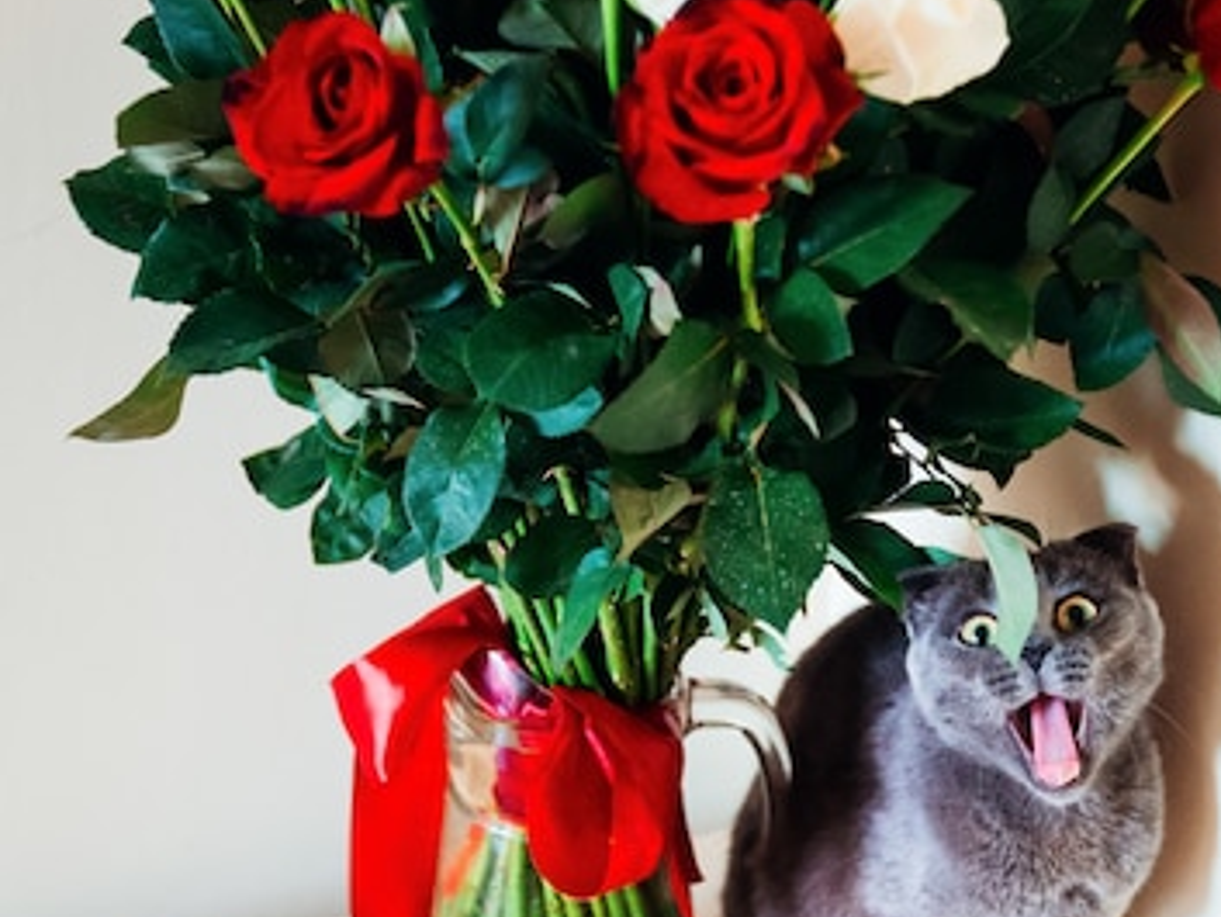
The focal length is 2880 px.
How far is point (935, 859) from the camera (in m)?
1.39
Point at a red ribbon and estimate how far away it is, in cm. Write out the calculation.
Position in the image: (555, 780)
Edges: (357, 769), (679, 797)
Span in pixels = √((679 − 357)² + (797 − 769)²) = 323 px
Physical span ≈ 15.5 cm
Distance from the camera = focal length × physical span / span in pixels = 2880 × 15.5 / 323 = 138.2 cm
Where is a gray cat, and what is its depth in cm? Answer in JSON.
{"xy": [946, 863], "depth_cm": 139.0}
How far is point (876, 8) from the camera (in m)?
1.12
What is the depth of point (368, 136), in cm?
110.7
